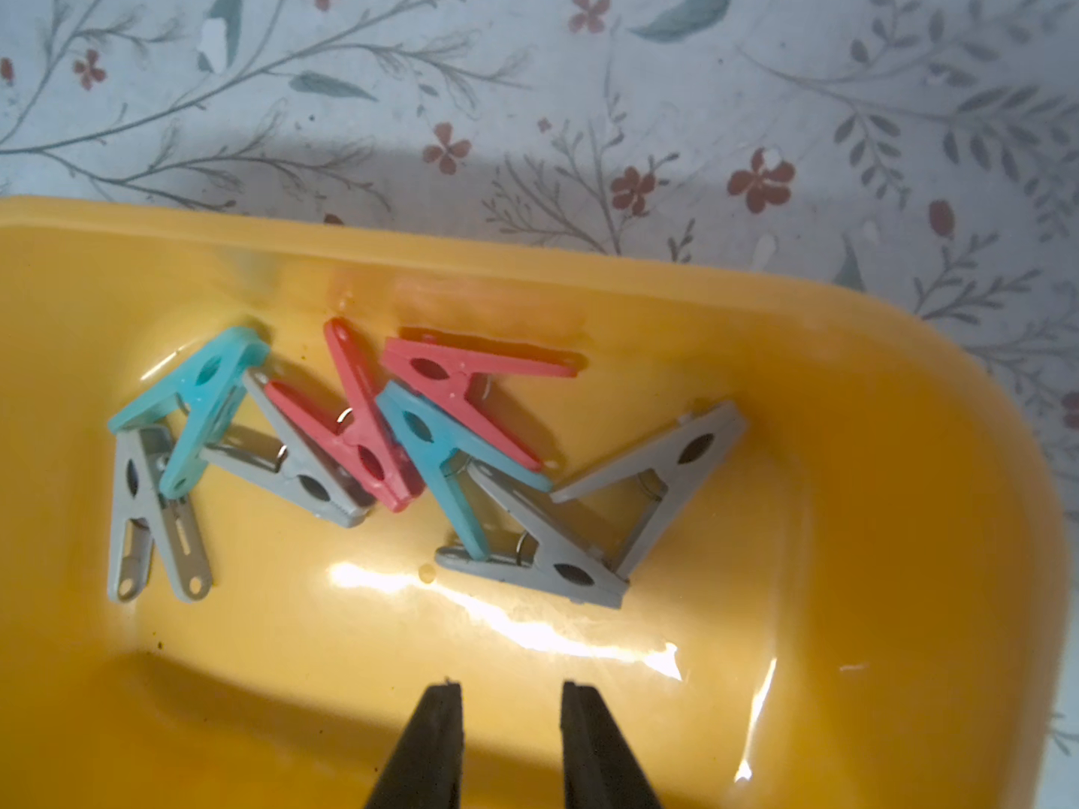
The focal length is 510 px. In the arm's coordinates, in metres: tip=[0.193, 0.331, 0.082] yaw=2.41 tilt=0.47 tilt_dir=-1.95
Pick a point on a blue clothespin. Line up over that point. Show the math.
Blue clothespin: pixel (202, 384)
Spot straight below the gripper: (547, 599)
Gap right in the picture ~ -0.105 m
Gap up in the picture ~ 0.062 m
Picture right, in the arm's axes = (cos(yaw), sin(yaw)) = (cos(2.41), sin(2.41)) = (-0.744, 0.668)
Picture up, in the arm's axes = (-sin(yaw), cos(yaw)) = (-0.668, -0.744)
Move = gap right * picture right + gap up * picture up = -0.105 * (-0.744, 0.668) + 0.062 * (-0.668, -0.744) = (0.037, -0.116) m
Goal = tip + move = (0.193, 0.331) + (0.037, -0.116) = (0.230, 0.215) m
Distance to move = sqrt(0.037**2 + (-0.116)**2) = 0.122 m
Lined up to begin with (within 0.02 m)? 0.122 >= 0.02, so no
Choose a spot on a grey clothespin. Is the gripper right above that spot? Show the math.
Grey clothespin: pixel (152, 519)
Spot straight below the gripper: (547, 599)
Gap right in the picture ~ -0.124 m
Gap up in the picture ~ 0.022 m
Picture right, in the arm's axes = (cos(yaw), sin(yaw)) = (cos(2.41), sin(2.41)) = (-0.744, 0.668)
Picture up, in the arm's axes = (-sin(yaw), cos(yaw)) = (-0.668, -0.744)
Move = gap right * picture right + gap up * picture up = -0.124 * (-0.744, 0.668) + 0.022 * (-0.668, -0.744) = (0.078, -0.099) m
Goal = tip + move = (0.193, 0.331) + (0.078, -0.099) = (0.271, 0.232) m
Distance to move = sqrt(0.078**2 + (-0.099)**2) = 0.126 m
Lined up (within 0.02 m)? 0.126 >= 0.02, so no
